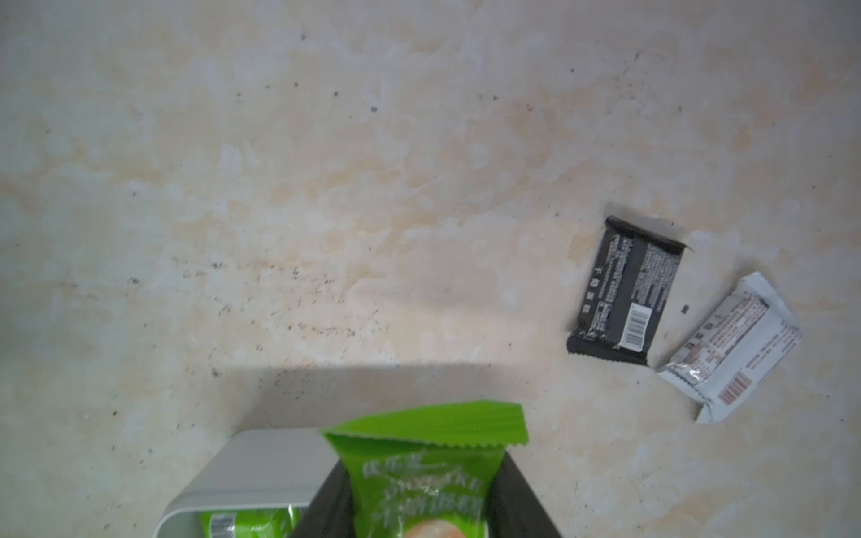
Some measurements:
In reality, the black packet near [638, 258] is 4.6cm wide.
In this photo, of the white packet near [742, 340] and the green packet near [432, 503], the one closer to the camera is the green packet.
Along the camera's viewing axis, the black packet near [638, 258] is 17.8cm out.
